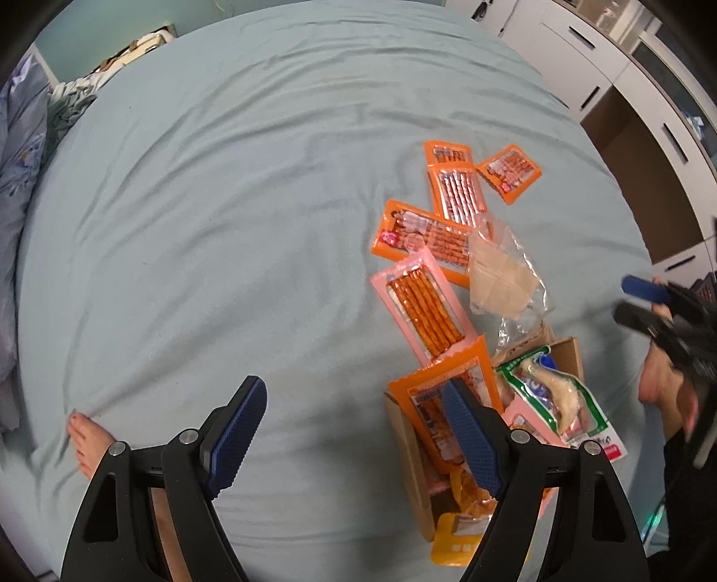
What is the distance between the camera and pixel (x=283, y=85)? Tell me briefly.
Pixel (x=283, y=85) is at a depth of 29.4 cm.
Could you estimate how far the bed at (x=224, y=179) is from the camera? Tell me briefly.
The bed at (x=224, y=179) sits 26.1 cm from the camera.
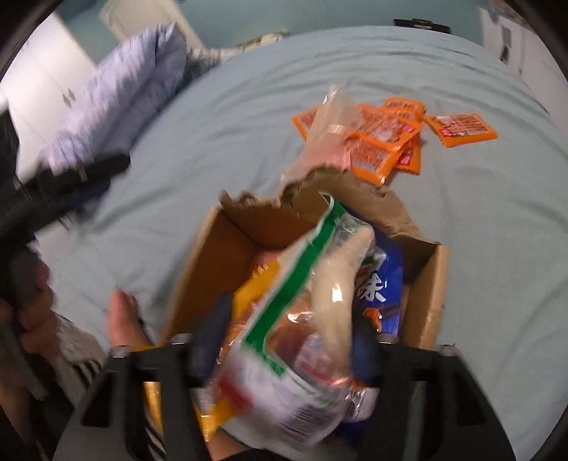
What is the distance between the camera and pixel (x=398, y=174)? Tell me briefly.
Pixel (x=398, y=174) is at a depth of 22.0 cm.
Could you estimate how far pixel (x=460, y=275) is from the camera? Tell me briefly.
Pixel (x=460, y=275) sits 15.0 cm from the camera.
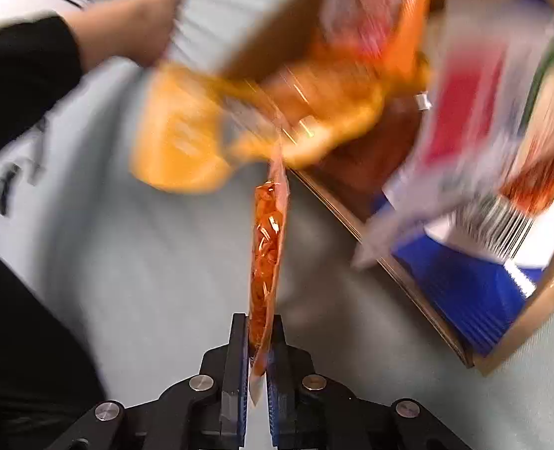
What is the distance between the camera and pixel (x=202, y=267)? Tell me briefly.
Pixel (x=202, y=267) is at a depth of 16.4 cm.
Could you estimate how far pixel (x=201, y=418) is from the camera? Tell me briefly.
Pixel (x=201, y=418) sits 6.6 cm from the camera.
